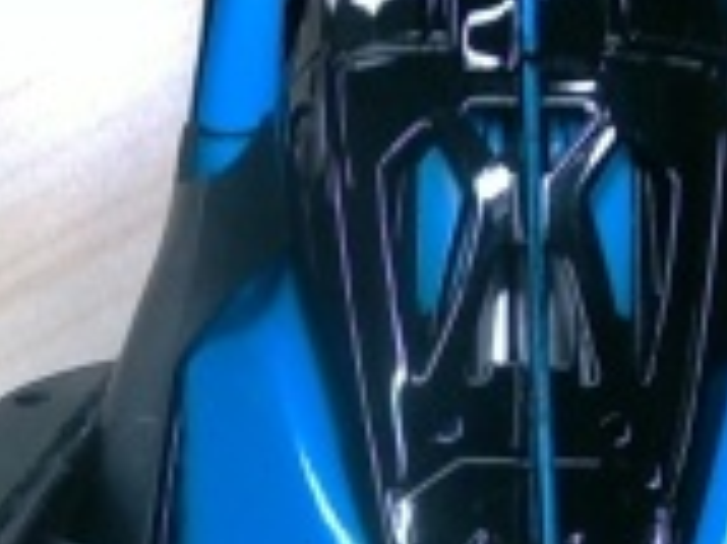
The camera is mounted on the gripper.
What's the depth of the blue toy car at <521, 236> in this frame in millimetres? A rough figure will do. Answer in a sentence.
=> Along the camera's viewing axis, the blue toy car at <521, 236> is 75 mm out.
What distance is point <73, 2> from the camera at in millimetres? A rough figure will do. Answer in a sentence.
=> Point <73, 2> sits 152 mm from the camera.
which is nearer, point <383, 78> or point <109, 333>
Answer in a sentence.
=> Comparing point <383, 78> and point <109, 333>, the smaller distance from the camera belongs to point <383, 78>.
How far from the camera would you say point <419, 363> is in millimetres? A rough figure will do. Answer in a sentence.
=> The picture puts point <419, 363> at a depth of 73 mm.
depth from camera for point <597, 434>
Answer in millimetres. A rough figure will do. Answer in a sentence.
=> The range from the camera to point <597, 434> is 70 mm.
